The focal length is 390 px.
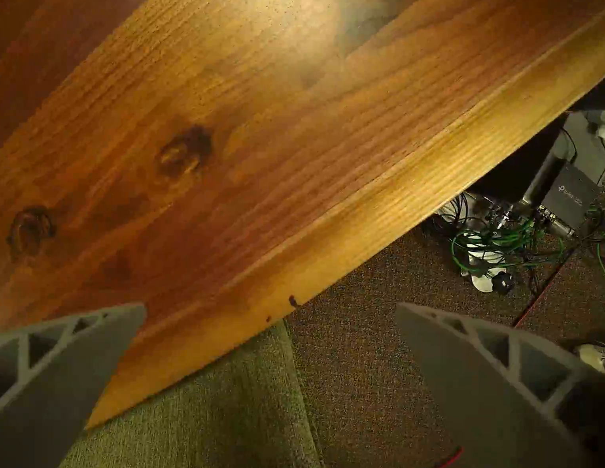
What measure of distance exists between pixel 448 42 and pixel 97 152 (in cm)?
27.3

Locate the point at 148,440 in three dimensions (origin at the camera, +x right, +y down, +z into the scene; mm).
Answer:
(-129, 179, 311)

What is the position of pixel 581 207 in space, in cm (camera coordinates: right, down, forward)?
(55.3, -4.6, 73.0)

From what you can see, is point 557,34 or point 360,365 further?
point 360,365

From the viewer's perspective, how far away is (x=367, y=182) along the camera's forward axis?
28.7 cm

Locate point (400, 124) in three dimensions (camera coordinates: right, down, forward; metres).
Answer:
(0.073, -0.079, 0.279)

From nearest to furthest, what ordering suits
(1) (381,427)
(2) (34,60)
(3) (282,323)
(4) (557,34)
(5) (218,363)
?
(2) (34,60) → (4) (557,34) → (5) (218,363) → (3) (282,323) → (1) (381,427)

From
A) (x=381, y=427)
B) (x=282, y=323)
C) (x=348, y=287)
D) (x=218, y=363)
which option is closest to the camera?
(x=218, y=363)

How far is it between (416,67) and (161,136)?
19.3 cm

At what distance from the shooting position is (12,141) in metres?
0.261

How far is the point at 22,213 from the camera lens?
0.275m

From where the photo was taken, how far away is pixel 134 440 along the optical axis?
317 mm

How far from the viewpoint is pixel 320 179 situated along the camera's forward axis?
28.4 cm

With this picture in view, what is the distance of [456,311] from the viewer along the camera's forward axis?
3.856ft

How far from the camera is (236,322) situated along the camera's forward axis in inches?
12.05

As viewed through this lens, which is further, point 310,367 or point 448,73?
point 310,367

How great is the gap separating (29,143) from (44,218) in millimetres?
60

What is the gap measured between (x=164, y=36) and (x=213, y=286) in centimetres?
19.2

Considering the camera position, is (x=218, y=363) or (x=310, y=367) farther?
(x=310, y=367)

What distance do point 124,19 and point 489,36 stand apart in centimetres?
26.9

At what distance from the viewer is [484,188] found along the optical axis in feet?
2.887

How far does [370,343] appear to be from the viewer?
1.190 metres

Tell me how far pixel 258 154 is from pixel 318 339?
98.0cm
